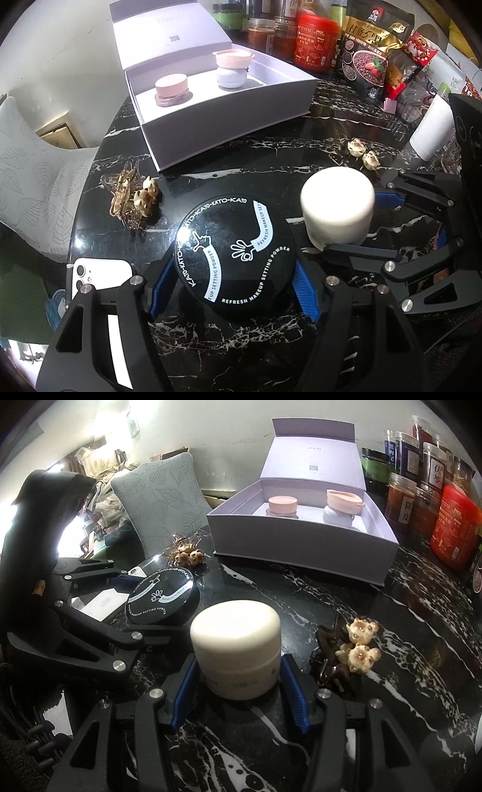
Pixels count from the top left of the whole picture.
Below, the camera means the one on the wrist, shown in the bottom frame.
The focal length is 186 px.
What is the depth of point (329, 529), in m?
0.158
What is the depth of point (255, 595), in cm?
19.0
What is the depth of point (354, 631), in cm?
10.3
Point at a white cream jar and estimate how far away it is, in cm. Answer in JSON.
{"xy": [238, 653], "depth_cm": 9.1}
